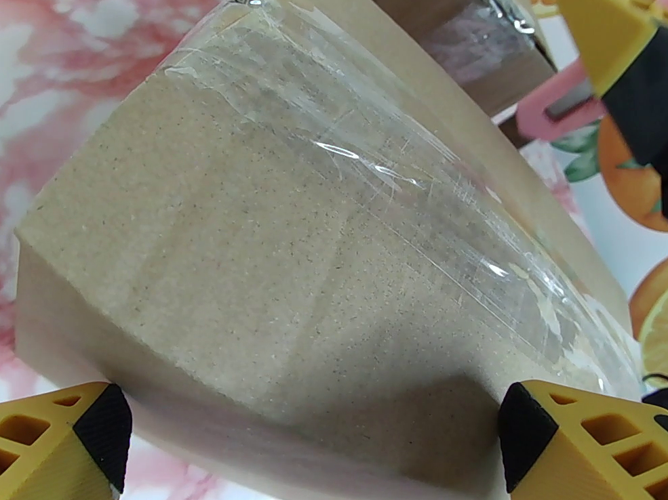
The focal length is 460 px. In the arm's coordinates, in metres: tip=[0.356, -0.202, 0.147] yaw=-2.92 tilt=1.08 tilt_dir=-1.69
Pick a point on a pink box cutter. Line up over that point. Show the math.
Pink box cutter: at (536, 109)
Spot straight below the gripper: (288, 399)
Error right in the picture ≈ 0.102 m
Error up in the picture ≈ 0.107 m
Picture right, in the arm's axes = (cos(yaw), sin(yaw)) = (cos(-2.92), sin(-2.92)) = (-0.976, -0.220)
Picture up, in the arm's axes = (-sin(yaw), cos(yaw)) = (0.220, -0.976)
Move = error right × picture right + error up × picture up = 0.102 × (-0.976, -0.220) + 0.107 × (0.220, -0.976) = (-0.076, -0.127) m
New position = tip + move = (0.356, -0.202) + (-0.076, -0.127) = (0.280, -0.329) m
Distance to move = √((-0.076)² + (-0.127)²) = 0.148 m
Already lined up (within 0.02 m)? 0.148 ≥ 0.02, so no
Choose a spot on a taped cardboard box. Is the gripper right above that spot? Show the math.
Taped cardboard box: at (270, 219)
Spot straight below the gripper: (288, 399)
Error right in the picture ≈ -0.015 m
Error up in the picture ≈ 0.032 m
Picture right, in the arm's axes = (cos(yaw), sin(yaw)) = (cos(-2.92), sin(-2.92)) = (-0.976, -0.220)
Picture up, in the arm's axes = (-sin(yaw), cos(yaw)) = (0.220, -0.976)
Move = error right × picture right + error up × picture up = -0.015 × (-0.976, -0.220) + 0.032 × (0.220, -0.976) = (0.022, -0.028) m
New position = tip + move = (0.356, -0.202) + (0.022, -0.028) = (0.378, -0.230) m
Distance to move = √(0.022² + (-0.028)²) = 0.036 m
Lined up (within 0.02 m)? 0.036 ≥ 0.02, so no
